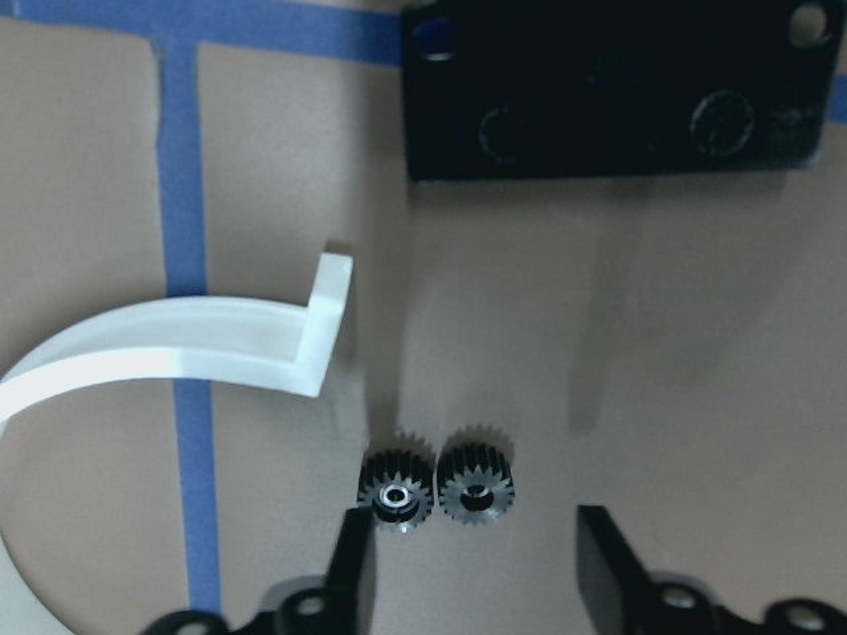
does the gripper's pointing line pass within 3 centimeters of the small black toothed gear seen at (474,472)
Write 1 for yes and 0 for no. -> 1
Quick one: depth of the small black toothed gear seen at (474,472)? Answer in centimeters. -> 17 centimeters
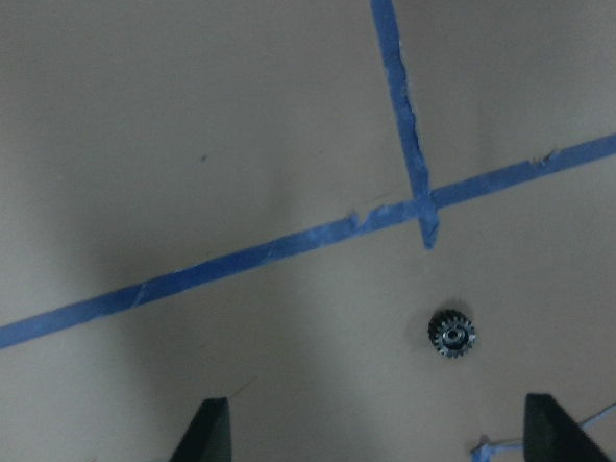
Quick one: depth of the small black toothed gear seen at (452,336)? Answer in centimeters. -> 24 centimeters
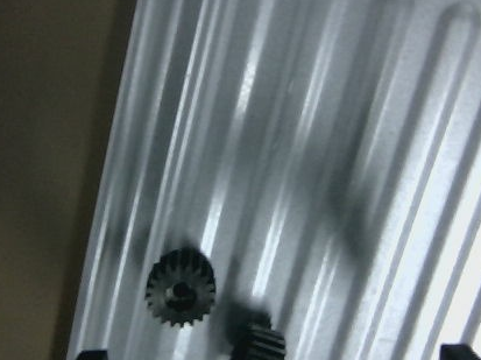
Quick one: depth of the shiny ribbed metal tray seen at (359,117)? Answer in centimeters. -> 16 centimeters
